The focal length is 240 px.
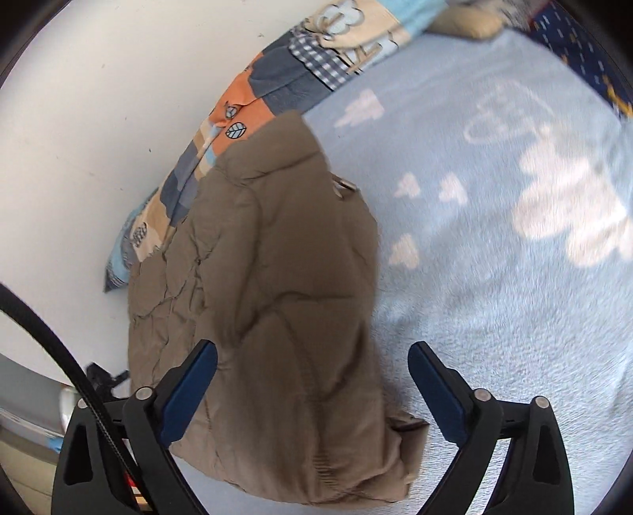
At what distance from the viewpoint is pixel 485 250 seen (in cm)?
13.7

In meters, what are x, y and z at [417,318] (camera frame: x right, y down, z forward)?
(0.074, 0.034, 0.157)

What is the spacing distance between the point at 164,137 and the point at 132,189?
1.384 ft

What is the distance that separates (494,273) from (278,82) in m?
0.473

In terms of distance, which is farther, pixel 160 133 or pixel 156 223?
pixel 160 133

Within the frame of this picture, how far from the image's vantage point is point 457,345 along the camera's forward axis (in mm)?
131

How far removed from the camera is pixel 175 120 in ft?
2.484

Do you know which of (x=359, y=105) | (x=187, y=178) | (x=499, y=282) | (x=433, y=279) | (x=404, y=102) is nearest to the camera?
(x=499, y=282)

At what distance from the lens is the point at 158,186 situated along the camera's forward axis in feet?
3.449

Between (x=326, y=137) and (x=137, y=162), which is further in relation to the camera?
(x=137, y=162)

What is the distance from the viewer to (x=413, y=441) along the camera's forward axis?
0.365ft

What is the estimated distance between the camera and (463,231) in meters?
0.153

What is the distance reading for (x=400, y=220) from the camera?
0.645 ft

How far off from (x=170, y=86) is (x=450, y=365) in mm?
1117

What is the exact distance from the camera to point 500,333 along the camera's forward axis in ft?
0.371

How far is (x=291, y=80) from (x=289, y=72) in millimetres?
17

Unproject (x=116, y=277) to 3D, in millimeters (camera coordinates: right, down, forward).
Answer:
(-860, 29, 807)

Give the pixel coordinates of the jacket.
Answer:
[277, 317]

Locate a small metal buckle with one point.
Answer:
(345, 185)
